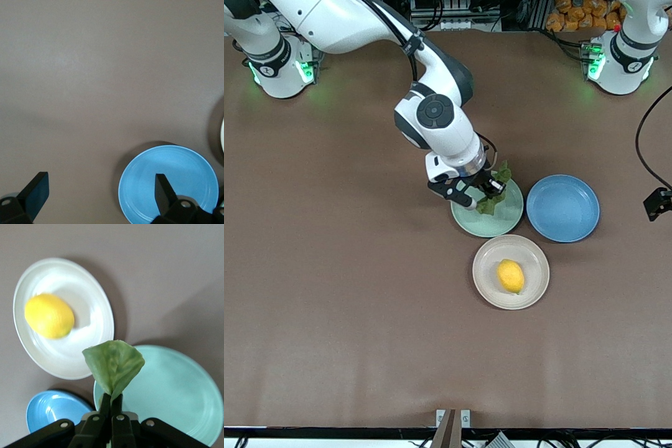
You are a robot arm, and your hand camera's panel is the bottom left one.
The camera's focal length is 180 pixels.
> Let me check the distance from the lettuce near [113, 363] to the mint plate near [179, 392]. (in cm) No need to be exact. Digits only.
17
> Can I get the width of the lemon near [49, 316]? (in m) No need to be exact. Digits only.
0.08
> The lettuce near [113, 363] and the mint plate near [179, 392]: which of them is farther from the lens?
mint plate
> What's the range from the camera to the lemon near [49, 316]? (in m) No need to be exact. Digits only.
0.26
